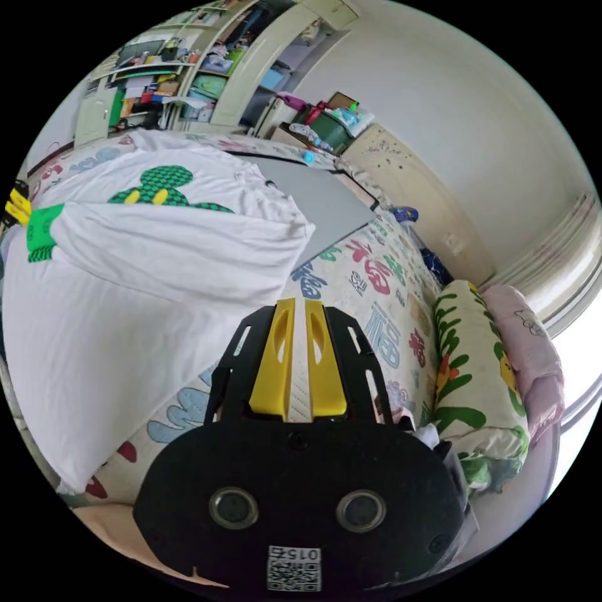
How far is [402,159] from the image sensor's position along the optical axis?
1410mm

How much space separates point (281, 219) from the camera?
1.461 ft

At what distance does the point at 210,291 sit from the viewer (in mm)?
265

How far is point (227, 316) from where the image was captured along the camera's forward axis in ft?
0.880

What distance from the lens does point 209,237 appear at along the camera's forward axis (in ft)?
0.986

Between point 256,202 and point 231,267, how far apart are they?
256mm

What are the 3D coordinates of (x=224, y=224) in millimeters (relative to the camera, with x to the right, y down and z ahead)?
(-162, -173, 334)

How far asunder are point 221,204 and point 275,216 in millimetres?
145

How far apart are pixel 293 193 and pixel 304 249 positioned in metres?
0.309

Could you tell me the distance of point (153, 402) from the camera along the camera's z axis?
0.166 metres

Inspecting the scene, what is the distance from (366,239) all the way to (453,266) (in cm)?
177.5

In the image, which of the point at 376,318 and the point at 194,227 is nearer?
the point at 194,227

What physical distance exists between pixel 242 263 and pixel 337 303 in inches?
9.54

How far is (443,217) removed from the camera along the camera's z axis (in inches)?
58.21

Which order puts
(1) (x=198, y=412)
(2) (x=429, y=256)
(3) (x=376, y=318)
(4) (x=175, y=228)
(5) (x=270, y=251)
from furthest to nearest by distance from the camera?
(2) (x=429, y=256) → (3) (x=376, y=318) → (5) (x=270, y=251) → (4) (x=175, y=228) → (1) (x=198, y=412)

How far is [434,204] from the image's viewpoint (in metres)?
1.472

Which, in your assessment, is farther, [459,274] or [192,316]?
[459,274]

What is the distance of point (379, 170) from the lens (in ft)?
5.230

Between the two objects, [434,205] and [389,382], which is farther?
[434,205]

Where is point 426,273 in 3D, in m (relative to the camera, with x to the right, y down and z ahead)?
(1.052, -0.268, 1.253)

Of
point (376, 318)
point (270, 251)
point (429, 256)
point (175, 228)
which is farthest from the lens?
point (429, 256)

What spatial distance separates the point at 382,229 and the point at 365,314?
34.12 inches

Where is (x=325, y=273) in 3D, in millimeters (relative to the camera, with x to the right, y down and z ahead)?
(63, -86, 460)
